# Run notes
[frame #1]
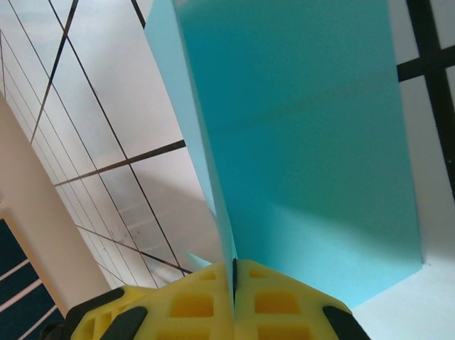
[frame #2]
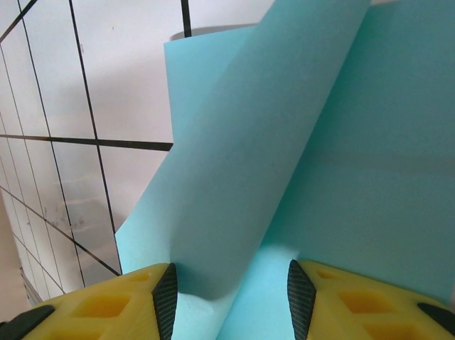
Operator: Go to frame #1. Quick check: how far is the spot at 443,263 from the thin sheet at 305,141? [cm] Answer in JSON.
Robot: {"estimate_cm": 5.1}
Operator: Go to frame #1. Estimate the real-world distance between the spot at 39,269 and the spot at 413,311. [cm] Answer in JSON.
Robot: {"estimate_cm": 74.5}
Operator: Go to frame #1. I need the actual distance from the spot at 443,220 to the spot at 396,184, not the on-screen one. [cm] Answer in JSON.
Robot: {"estimate_cm": 1.4}
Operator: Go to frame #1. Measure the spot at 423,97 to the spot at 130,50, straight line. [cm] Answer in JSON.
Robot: {"estimate_cm": 13.3}
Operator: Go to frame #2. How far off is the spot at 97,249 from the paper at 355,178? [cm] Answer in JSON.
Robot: {"estimate_cm": 21.7}
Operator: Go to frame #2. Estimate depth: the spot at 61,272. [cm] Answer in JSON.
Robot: {"estimate_cm": 34.2}
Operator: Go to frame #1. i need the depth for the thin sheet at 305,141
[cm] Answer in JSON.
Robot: {"estimate_cm": 9.1}
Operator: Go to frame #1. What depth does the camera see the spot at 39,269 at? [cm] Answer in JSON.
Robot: {"estimate_cm": 62.8}
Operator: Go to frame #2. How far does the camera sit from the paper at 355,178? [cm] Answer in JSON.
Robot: {"estimate_cm": 7.3}
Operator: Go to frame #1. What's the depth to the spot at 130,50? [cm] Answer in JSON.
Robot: {"estimate_cm": 14.5}
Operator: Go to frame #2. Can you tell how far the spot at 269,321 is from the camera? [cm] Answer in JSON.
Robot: {"estimate_cm": 10.8}
